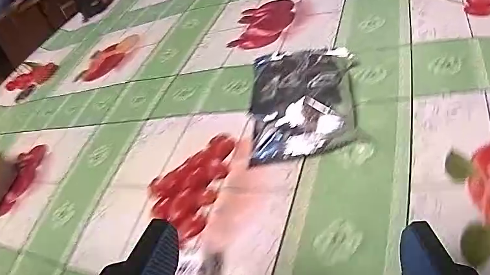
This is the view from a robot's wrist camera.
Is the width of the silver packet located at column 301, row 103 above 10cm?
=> no
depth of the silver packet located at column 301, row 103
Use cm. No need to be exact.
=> 22cm
